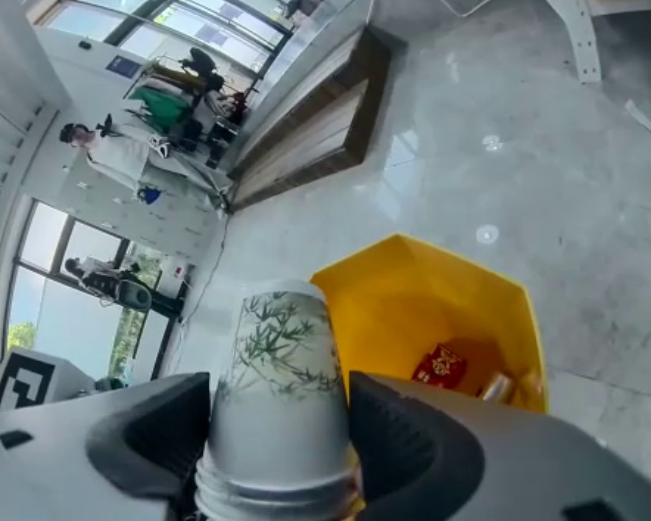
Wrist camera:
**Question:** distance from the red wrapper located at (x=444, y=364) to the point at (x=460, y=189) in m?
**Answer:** Approximately 0.361 meters

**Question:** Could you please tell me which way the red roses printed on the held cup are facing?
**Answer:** The print is green leaves, not roses.

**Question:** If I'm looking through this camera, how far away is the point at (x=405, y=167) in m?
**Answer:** Approximately 0.609 meters

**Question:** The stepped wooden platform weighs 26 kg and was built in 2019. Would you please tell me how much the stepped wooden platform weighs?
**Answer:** 26 kg

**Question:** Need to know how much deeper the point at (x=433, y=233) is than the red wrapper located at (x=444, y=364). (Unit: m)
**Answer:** Approximately 0.144 meters

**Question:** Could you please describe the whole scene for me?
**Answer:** A gripper holds a stack of white paper cups with a green leaf print, next to a yellow bin that has a red wrapper and other small items in it. The room has a shiny pale floor, a stepped wooden platform and large windows. Two people are in the background, and the view is tilted sideways.

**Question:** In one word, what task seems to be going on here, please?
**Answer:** Tidying

